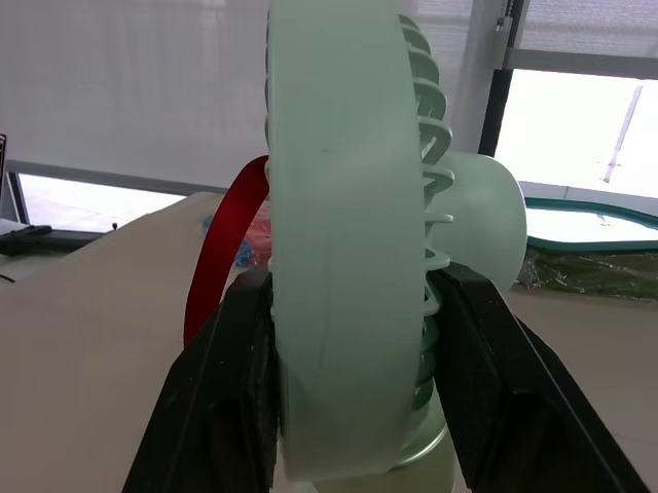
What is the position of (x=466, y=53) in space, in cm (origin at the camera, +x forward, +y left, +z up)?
(64.1, -21.8, 30.3)

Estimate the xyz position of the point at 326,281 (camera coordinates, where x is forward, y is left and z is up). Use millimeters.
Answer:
(62, 0, -6)

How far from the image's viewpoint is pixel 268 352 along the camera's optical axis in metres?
0.069

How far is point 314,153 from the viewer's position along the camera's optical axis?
2.47 inches

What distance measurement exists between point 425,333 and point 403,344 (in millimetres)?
14

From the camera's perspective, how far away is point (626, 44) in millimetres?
607

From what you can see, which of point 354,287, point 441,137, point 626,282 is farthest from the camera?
point 626,282

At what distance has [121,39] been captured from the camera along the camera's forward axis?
0.718 metres

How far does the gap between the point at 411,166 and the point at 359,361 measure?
1.25 inches

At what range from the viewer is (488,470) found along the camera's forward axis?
0.064 m

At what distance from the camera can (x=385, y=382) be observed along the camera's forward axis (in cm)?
6.6

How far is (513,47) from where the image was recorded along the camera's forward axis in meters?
0.631

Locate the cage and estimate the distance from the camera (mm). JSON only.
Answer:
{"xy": [339, 236], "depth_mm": 62}

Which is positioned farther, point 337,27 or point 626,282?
point 626,282

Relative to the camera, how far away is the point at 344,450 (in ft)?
0.239

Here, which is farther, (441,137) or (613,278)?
(613,278)

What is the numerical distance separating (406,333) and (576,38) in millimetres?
739
